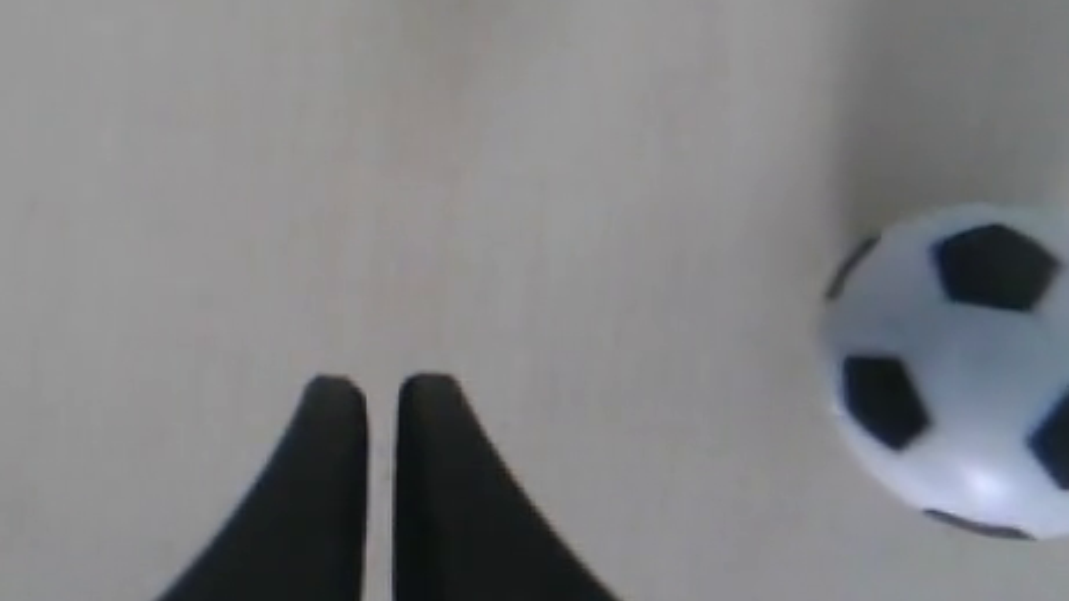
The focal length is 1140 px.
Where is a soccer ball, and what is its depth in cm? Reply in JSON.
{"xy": [986, 370], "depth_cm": 11.2}
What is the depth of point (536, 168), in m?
0.14
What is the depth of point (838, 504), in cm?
14.6
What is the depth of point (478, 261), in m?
0.14
